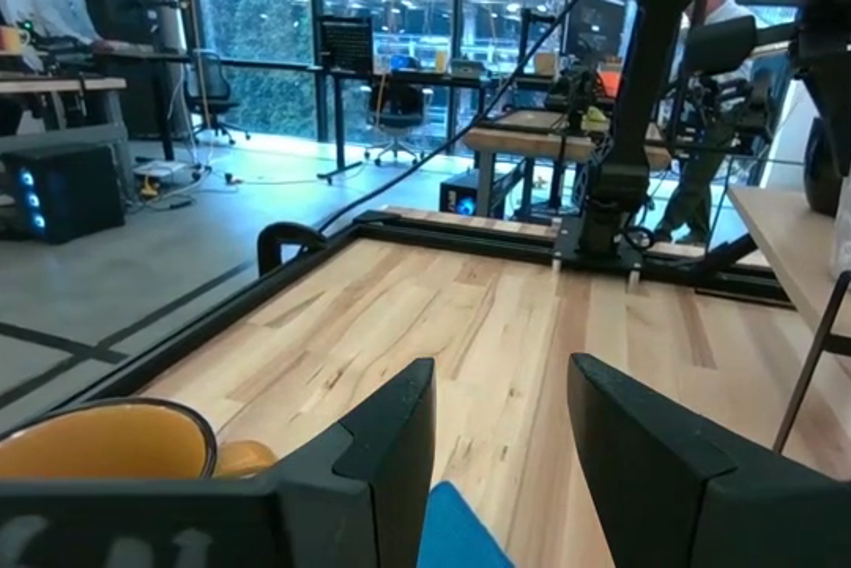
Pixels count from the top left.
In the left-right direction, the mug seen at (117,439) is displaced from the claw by 7.4 in to the left.
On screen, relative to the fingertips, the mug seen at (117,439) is lower.
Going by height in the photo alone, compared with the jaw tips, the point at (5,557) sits lower.
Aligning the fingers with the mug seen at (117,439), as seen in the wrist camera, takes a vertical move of 4.4 in down.
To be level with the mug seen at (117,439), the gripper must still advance 5.0 in.
